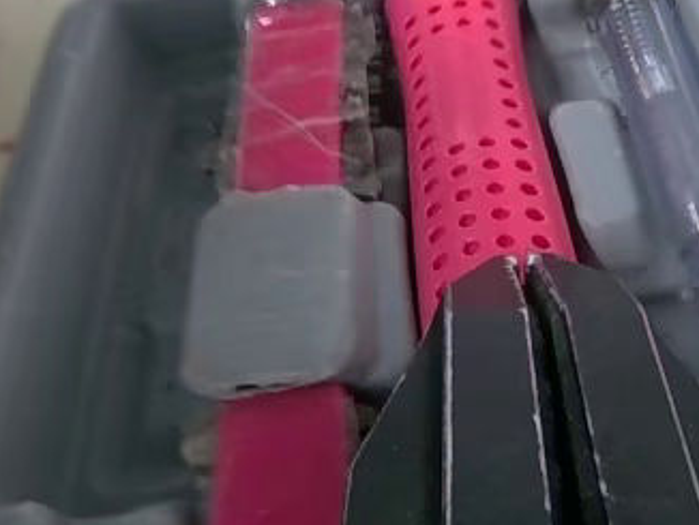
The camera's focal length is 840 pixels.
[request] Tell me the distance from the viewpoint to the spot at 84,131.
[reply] 0.137m
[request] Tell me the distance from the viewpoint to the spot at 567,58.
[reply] 0.129m
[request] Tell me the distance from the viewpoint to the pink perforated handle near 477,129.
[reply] 0.116m
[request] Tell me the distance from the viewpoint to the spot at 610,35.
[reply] 0.123m
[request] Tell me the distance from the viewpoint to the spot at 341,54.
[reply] 0.132m
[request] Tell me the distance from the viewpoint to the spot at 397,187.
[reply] 0.124m
